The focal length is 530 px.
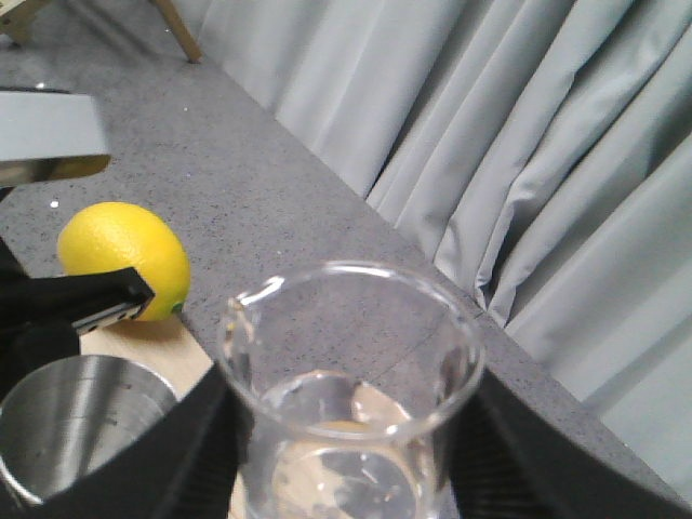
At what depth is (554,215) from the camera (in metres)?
0.521

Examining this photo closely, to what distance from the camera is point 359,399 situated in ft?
0.419

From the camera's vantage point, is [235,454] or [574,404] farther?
[574,404]

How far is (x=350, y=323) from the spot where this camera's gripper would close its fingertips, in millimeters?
15

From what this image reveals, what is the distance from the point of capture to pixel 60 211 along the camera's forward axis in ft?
1.361

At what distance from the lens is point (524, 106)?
52.4 centimetres

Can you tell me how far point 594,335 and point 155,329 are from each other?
0.435 metres

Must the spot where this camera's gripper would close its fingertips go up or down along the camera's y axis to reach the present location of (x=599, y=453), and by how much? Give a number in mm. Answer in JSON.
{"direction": "down", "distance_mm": 161}

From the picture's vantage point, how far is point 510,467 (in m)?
0.078

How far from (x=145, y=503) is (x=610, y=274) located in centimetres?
52.9

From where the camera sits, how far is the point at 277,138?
69.6 centimetres

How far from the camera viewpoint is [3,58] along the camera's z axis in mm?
539

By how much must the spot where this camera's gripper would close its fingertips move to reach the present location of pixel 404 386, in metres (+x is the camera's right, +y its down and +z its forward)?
(0.012, 0.000, 0.006)

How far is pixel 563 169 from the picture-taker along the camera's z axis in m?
0.507

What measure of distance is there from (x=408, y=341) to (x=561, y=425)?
1.504 feet

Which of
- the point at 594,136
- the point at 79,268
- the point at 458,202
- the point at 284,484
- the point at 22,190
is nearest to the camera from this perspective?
the point at 284,484

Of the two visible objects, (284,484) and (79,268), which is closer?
(284,484)

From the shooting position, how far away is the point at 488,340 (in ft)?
1.849

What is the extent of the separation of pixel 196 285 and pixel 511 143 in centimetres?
33.6

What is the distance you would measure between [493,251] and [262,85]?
16.14 inches

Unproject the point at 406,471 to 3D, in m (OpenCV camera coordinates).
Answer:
(0.010, 0.038, 0.091)

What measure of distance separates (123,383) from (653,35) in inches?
19.36

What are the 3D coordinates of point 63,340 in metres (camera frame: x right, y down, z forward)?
(-0.100, 0.032, 0.186)

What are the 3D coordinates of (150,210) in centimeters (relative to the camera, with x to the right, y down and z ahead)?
(-17.4, -3.3, 46.6)

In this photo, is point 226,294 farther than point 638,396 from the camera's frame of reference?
No

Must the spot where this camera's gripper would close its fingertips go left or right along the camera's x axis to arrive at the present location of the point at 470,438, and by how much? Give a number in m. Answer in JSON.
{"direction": "right", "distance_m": 0.021}

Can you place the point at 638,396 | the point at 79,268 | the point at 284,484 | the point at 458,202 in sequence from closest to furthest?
the point at 284,484
the point at 79,268
the point at 638,396
the point at 458,202
